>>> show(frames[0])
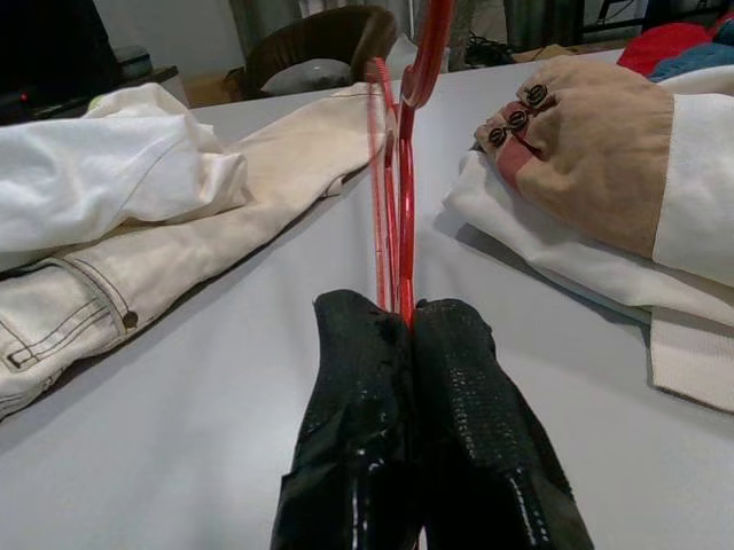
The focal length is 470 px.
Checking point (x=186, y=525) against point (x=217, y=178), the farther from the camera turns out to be point (x=217, y=178).
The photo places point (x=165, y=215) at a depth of 28 cm.
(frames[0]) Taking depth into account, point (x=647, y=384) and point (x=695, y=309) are 4 cm apart.
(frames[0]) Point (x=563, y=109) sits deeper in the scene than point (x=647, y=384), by 4 cm.
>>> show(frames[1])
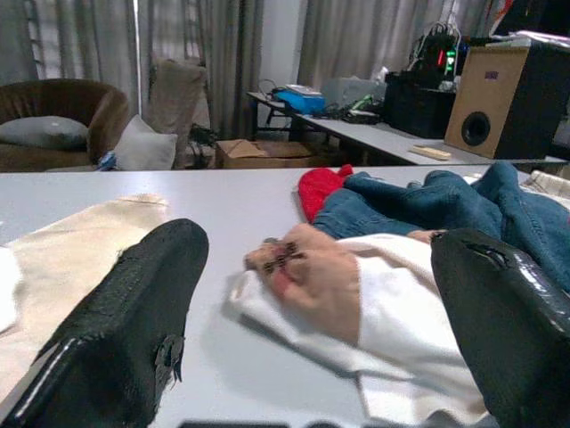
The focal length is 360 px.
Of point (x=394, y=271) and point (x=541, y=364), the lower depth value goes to point (x=541, y=364).
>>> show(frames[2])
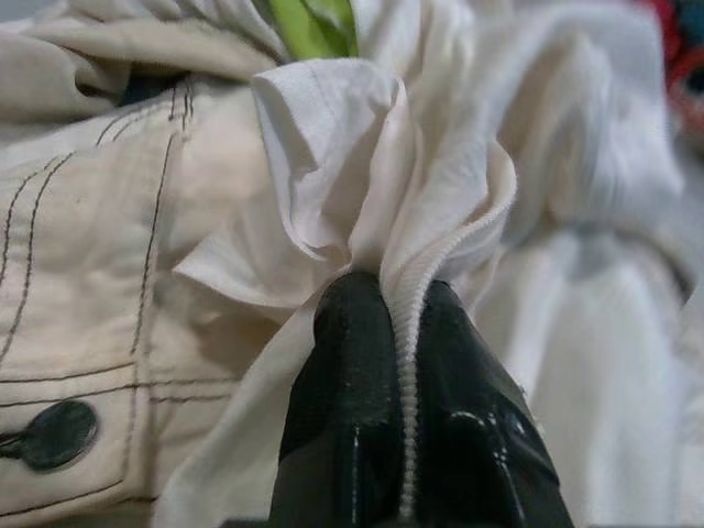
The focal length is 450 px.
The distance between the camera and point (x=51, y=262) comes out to 11 cm.
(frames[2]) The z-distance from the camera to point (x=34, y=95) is 14 cm.
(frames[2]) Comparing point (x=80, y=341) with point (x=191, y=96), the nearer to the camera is point (x=80, y=341).
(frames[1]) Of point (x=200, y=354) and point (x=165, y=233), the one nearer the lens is point (x=165, y=233).
